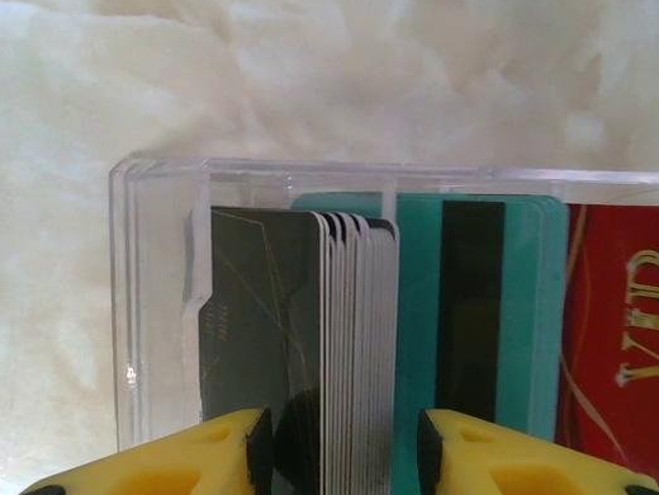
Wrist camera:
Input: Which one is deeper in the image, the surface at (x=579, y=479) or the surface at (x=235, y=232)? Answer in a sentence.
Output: The surface at (x=235, y=232) is further.
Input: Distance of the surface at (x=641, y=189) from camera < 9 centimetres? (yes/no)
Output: no
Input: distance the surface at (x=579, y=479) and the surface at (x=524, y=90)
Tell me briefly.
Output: Around 12.6 centimetres.
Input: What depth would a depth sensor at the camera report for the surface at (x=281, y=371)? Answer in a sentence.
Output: It's 9.0 centimetres away.
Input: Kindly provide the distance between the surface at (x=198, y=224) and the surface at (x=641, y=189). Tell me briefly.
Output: About 15.6 centimetres.
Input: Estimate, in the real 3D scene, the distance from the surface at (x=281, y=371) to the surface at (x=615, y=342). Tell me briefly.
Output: Approximately 7.9 centimetres.
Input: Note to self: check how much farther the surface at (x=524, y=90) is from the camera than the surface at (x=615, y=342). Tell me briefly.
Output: by 4.3 centimetres
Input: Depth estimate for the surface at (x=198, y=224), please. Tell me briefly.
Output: Roughly 13.0 centimetres from the viewpoint.
